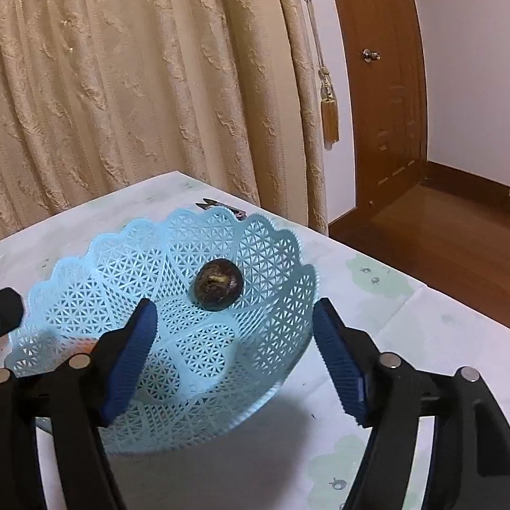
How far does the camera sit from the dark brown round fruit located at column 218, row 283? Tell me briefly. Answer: About 20.9 cm from the camera.
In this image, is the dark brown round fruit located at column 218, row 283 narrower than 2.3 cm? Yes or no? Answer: No
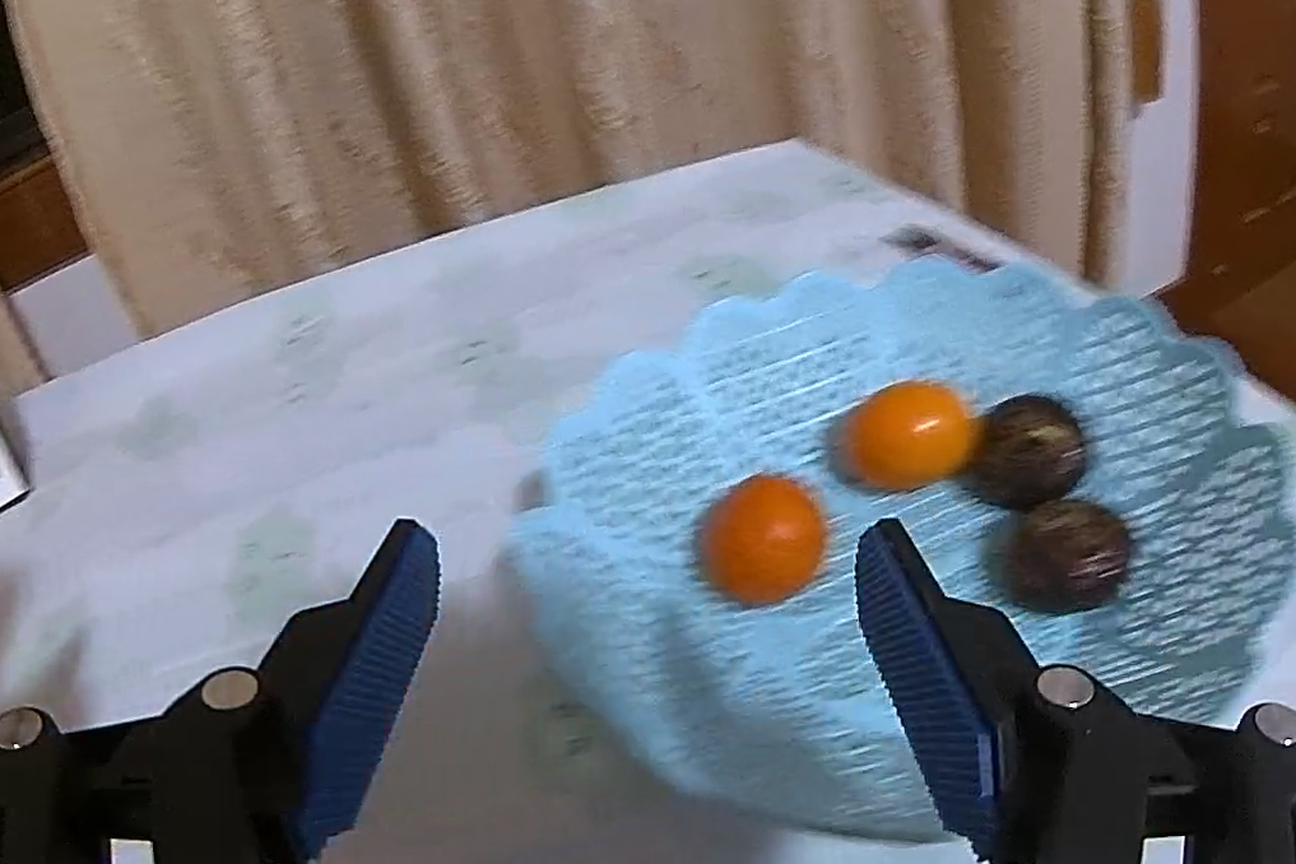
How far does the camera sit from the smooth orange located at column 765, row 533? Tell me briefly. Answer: About 21.0 cm from the camera.
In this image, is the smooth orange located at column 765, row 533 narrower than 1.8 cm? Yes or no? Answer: No
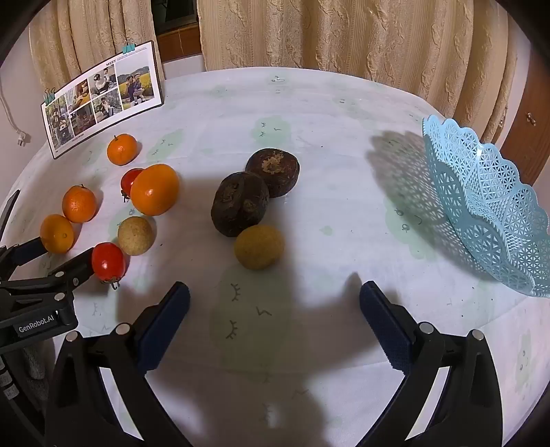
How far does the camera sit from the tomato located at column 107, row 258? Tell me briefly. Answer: About 10.3 cm from the camera.
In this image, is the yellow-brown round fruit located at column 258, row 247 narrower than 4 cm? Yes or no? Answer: Yes
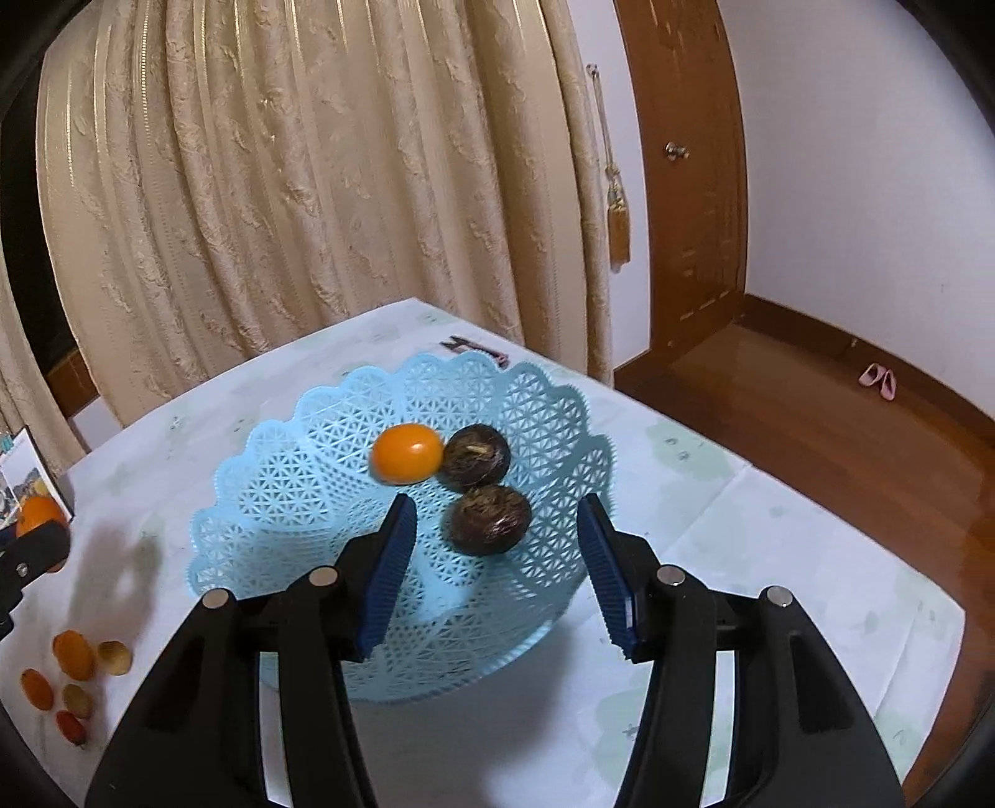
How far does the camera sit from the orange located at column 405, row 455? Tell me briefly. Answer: About 21.2 cm from the camera.
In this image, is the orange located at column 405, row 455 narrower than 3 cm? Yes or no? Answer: No
